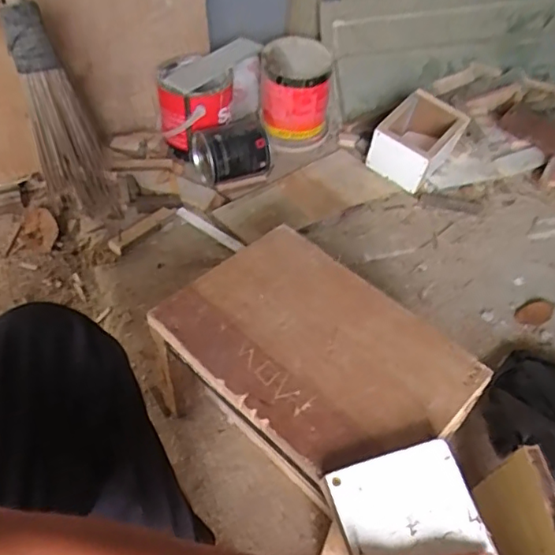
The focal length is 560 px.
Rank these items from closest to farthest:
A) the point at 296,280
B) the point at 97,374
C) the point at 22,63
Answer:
the point at 97,374
the point at 296,280
the point at 22,63

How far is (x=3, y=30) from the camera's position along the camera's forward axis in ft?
2.984

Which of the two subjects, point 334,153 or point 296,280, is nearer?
point 296,280

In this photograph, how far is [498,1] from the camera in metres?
1.338

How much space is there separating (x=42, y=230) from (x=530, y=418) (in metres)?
0.864

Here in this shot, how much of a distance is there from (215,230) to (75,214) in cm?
27.4

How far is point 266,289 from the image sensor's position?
67.8cm

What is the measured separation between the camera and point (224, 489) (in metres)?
0.716

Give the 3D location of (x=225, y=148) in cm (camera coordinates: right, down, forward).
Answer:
(-10.0, -24.6, 107.4)

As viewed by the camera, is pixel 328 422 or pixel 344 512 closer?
pixel 344 512

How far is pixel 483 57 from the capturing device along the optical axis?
1324 millimetres

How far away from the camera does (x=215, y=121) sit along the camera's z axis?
1.114 meters

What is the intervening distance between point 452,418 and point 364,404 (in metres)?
0.088

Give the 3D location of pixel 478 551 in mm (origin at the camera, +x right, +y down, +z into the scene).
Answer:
(169, 230, 471)

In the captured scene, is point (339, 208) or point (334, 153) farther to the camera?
point (334, 153)

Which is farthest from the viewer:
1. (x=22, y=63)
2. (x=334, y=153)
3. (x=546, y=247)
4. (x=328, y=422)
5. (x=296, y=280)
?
(x=334, y=153)

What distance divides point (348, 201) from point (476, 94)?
505 millimetres

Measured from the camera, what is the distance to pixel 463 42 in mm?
1310

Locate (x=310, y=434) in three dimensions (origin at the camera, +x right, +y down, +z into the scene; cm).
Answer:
(3.2, 15.3, 54.5)

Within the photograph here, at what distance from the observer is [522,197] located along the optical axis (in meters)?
1.158

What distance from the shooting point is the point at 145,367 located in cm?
83.2

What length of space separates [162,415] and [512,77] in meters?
1.142

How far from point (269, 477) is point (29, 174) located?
762mm
